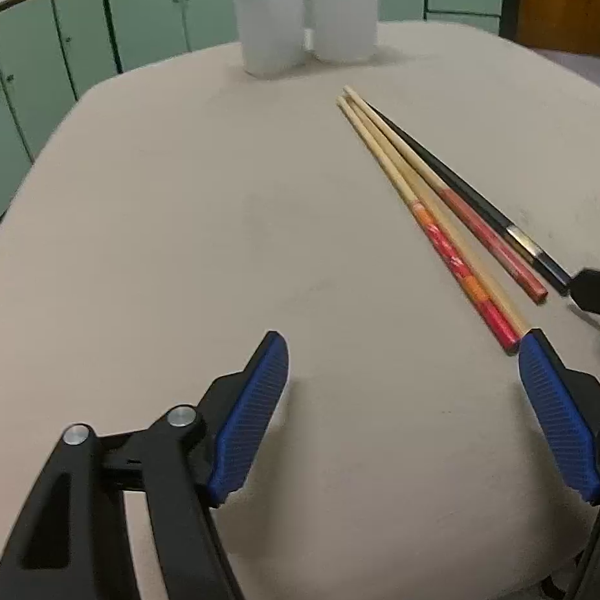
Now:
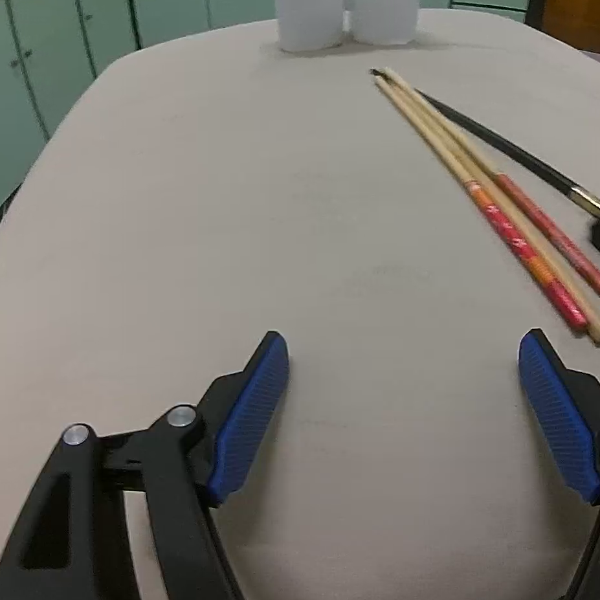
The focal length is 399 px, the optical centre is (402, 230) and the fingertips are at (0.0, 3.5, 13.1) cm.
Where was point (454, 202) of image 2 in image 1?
[400, 221]
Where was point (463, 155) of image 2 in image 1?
[411, 174]
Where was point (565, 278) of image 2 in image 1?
[499, 296]
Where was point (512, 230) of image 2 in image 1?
[450, 249]
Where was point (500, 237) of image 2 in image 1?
[440, 256]
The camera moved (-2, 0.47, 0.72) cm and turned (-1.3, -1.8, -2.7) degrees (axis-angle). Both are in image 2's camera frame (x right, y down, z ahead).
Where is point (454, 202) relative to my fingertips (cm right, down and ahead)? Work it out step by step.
Same point in image 1: (400, 221)
Lens distortion: small
With the camera's turn undone = (400, 221) rotated by (1.3, 1.8, 2.7) degrees = (413, 212)
Disparity in x = 413 - 454 = -41 px
Pixels from centre = 413 - 402 = 11 px
Depth = (focal length × move right - pixels from centre × move ahead) / disparity = (399 × (-2) - 11 × 0.72) / (-41) = (-798 - 7.92) / (-41) = -805.92 / (-41) = 19.7 cm
Right of the camera = (x - centre x) × depth / focal length = (454 - 402) × 19.7 / 399 = 2.6 cm
Down from the camera = (y - centre y) × depth / focal length = (202 - 230) × 19.7 / 399 = -1.4 cm
From the fingertips = (right, down, depth) - fingertips = (2.6, -1.4, 19.7) - (0.0, 3.5, 13.1) = (2.6, -4.9, 6.6) cm
Between the fingers? no
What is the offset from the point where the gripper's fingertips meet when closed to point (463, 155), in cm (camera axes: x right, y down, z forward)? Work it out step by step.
Same point in image 1: (411, 174)
Lens distortion: small
With the camera's turn undone = (411, 174) rotated by (1.3, 1.8, 2.7) degrees = (426, 165)
Disparity in x = 426 - 463 = -37 px
Pixels from centre = 426 - 402 = 24 px
Depth = (focal length × move right - pixels from centre × move ahead) / disparity = (399 × (-2) - 24 × 0.72) / (-37) = (-798 - 17.28) / (-37) = -815.28 / (-37) = 22.0 cm
Right of the camera ≈ 3.4 cm
Down from the camera ≈ -4.3 cm
From the fingertips = (right, down, depth) - fingertips = (3.4, -4.3, 22.0) - (0.0, 3.5, 13.1) = (3.4, -7.8, 8.9) cm
Between the fingers? no
